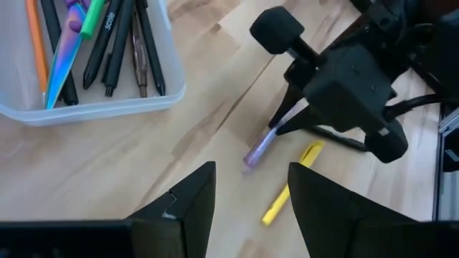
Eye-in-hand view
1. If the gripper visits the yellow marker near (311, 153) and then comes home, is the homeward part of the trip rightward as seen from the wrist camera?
No.
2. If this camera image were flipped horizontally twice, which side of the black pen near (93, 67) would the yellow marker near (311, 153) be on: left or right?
Right.
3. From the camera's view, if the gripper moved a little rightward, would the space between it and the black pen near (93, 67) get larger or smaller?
Larger.
